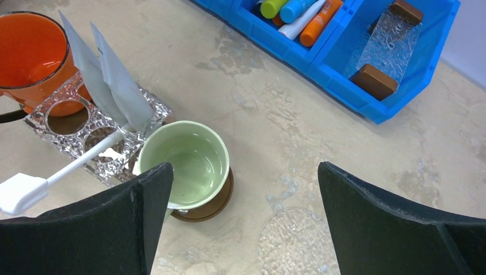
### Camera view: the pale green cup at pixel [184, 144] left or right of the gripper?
Left.

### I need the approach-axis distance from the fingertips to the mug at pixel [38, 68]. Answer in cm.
18.4 centimeters.

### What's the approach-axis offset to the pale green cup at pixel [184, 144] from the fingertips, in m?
0.104 meters.

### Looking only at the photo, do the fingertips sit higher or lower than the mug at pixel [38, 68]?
Lower.

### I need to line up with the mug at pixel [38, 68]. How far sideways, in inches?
10.3 inches left.

